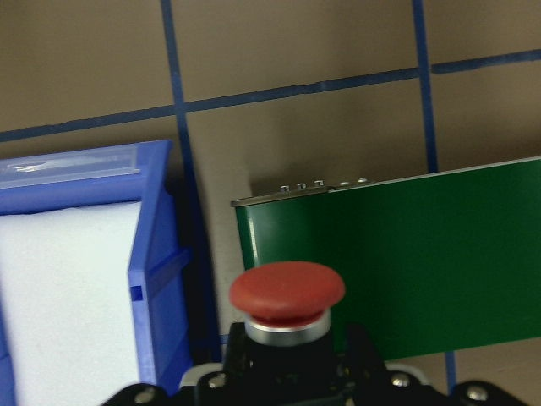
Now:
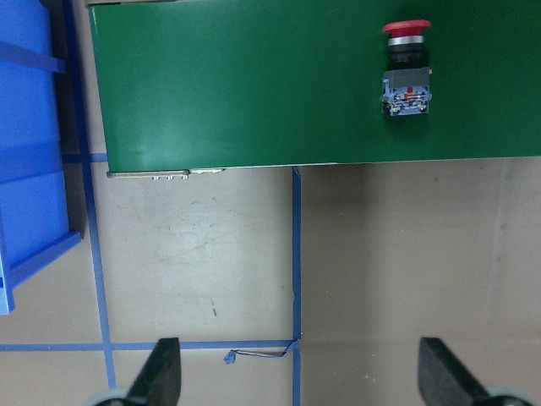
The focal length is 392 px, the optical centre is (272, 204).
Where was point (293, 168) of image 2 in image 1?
hidden
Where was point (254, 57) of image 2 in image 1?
[420, 237]
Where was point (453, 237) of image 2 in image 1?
out of view
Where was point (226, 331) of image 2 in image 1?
out of view
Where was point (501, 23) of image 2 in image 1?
out of view
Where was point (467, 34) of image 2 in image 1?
out of view
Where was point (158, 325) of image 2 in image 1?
out of view
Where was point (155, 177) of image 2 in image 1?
hidden
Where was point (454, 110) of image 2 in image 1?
out of view
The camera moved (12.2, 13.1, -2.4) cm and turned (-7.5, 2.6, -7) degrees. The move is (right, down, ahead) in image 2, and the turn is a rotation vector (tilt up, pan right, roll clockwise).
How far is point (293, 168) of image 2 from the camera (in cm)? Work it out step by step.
Same point in image 1: hidden, so can't triangulate
Estimated depth ≈ 45.0 cm
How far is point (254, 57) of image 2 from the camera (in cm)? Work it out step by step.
Same point in image 1: (420, 237)
Lens distortion: small
With the camera's turn undone = (420, 237) rotated by (7.5, -2.6, 7) degrees = (397, 202)
Parallax in y = 202 − 57 = 145 px
Pixels from centre = 202 − 204 = -2 px
Depth = (focal length × move down − pixels from centre × move ahead) ÷ parallax = (392 × 13.1 − (-2) × (-2.4)) ÷ 145 = (5135.2 − 4.8) ÷ 145 = 5130.4 ÷ 145 = 35.4 cm
